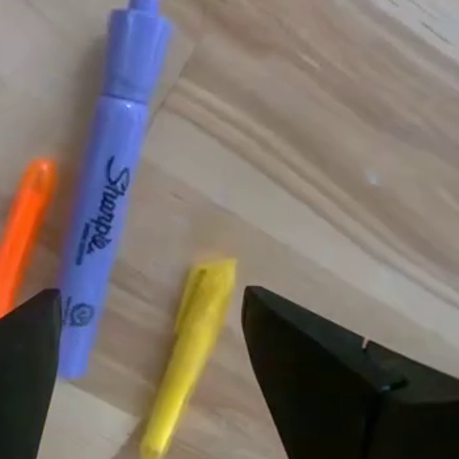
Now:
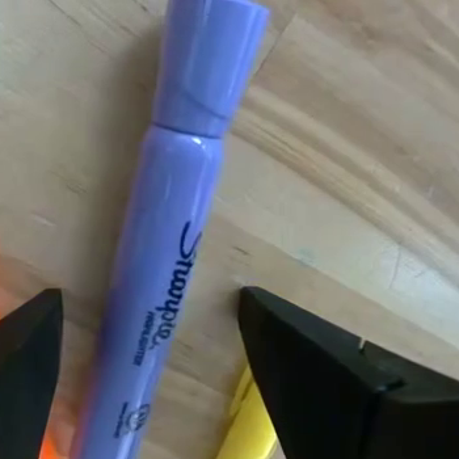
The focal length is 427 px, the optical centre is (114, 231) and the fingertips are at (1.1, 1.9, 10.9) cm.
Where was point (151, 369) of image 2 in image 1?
[92, 274]
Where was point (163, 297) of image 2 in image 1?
[96, 212]
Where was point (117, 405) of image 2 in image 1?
[65, 299]
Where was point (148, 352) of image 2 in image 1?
[86, 255]
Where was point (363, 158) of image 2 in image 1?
[259, 128]
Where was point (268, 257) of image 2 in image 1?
[196, 202]
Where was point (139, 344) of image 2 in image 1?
[79, 248]
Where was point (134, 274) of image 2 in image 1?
[82, 202]
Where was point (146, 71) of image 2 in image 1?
[97, 63]
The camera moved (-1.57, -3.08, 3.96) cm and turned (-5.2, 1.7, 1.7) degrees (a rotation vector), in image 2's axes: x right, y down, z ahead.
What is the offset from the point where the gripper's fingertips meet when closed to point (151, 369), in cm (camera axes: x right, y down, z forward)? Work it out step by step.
In image 1: (92, 274)
Lens distortion: small
Without the rotation = (92, 274) rotated by (5.2, -1.7, -1.7) degrees = (80, 236)
Shift in y = 236 - 369 = -133 px
Pixels from centre = 236 - 231 = 5 px
Depth = (focal length · move down - pixels from centre · move ahead) / shift = (427 · (-3.08) - 5 · 3.96) / (-133) = (-1315.16 - 19.8) / (-133) = -1334.96 / (-133) = 10.0 cm
Right of the camera = (x - centre x) · depth / focal length = (151 - 114) · 10.0 / 427 = 0.9 cm
Down from the camera = (y - centre y) · depth / focal length = (369 - 231) · 10.0 / 427 = 3.2 cm
Offset = (right, down, depth) - fingertips = (0.9, 3.2, 10.0) - (1.1, 1.9, 10.9) = (-0.2, 1.3, -0.9) cm
Between the fingers? maybe
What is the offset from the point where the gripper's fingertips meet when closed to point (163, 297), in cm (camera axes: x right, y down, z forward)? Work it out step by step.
In image 1: (96, 212)
Lens distortion: small
Without the rotation = (96, 212) rotated by (5.2, -1.7, -1.7) degrees = (82, 174)
Shift in y = 174 - 297 = -123 px
Pixels from centre = 174 - 231 = -57 px
Depth = (focal length · move down - pixels from centre · move ahead) / shift = (427 · (-3.08) - (-57) · 3.96) / (-123) = (-1315.16 - (-225.72)) / (-123) = -1089.44 / (-123) = 8.9 cm
Right of the camera = (x - centre x) · depth / focal length = (163 - 114) · 8.9 / 427 = 1.0 cm
Down from the camera = (y - centre y) · depth / focal length = (297 - 231) · 8.9 / 427 = 1.4 cm
Offset = (right, down, depth) - fingertips = (1.0, 1.4, 8.9) - (1.1, 1.9, 10.9) = (-0.1, -0.5, -2.0) cm
Between the fingers? maybe
